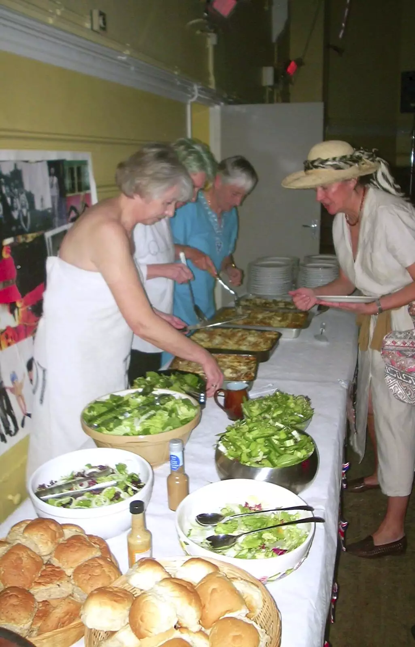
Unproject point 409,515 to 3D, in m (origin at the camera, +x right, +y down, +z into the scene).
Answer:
(0.95, 0.90, 2.42)

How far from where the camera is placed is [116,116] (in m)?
2.34

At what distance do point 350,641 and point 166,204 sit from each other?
1585 millimetres

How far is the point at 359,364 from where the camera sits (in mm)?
2213

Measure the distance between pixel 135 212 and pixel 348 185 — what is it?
0.81 metres

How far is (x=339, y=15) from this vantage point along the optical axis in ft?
26.0

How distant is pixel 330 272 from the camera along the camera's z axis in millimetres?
3244

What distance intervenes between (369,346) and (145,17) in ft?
6.12

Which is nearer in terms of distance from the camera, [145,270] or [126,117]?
[145,270]

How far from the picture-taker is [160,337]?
1.50 metres

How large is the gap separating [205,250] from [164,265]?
69 cm

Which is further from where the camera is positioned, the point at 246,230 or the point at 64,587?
the point at 246,230

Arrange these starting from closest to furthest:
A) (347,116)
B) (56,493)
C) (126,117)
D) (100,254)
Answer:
(56,493), (100,254), (126,117), (347,116)

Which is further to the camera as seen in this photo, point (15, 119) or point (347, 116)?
point (347, 116)

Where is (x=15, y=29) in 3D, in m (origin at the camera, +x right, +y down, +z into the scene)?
(-0.56, -0.86, 1.50)

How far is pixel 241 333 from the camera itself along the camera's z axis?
224 cm

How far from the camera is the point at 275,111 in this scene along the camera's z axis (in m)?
4.11

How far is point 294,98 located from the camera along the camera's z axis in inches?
247

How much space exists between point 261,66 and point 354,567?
194 inches

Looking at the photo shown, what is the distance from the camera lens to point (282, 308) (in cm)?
265

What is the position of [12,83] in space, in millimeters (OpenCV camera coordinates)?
(-589, -724, 1556)

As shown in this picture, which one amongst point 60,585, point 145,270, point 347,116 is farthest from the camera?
point 347,116

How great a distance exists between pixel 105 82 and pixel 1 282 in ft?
3.70
